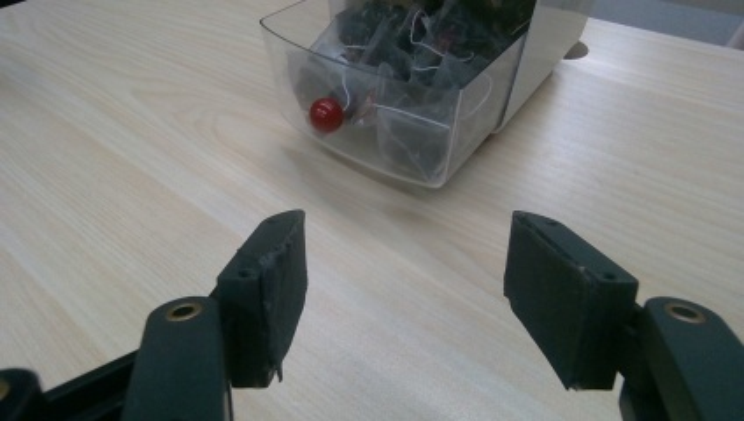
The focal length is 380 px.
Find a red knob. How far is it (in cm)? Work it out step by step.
Position in the image: (327, 111)
Opposite edges: (309, 115), (343, 115)
Span in the image = 343 - 309 = 34 px
True span ~ 1.6 cm
Distance = focal length * true span / span in the image = 380 * 1.6 / 34 = 17.9 cm
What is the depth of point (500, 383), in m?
0.16
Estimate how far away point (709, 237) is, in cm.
20.8
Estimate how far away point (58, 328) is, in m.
0.18
